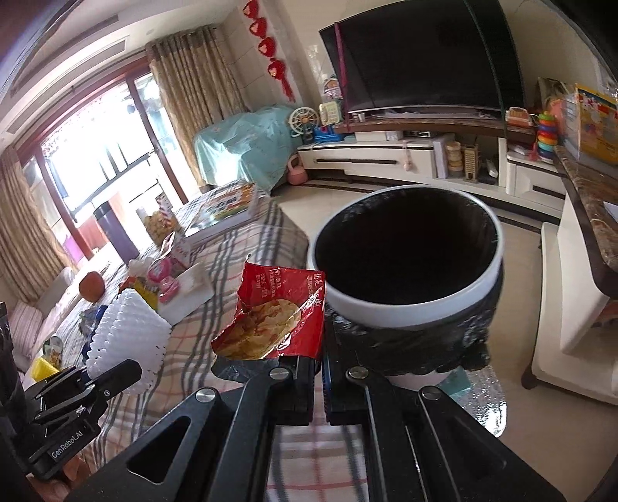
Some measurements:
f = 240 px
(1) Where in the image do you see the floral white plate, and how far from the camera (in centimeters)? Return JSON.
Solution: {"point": null, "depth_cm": null}
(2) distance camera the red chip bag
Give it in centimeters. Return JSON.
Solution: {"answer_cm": 12.9}
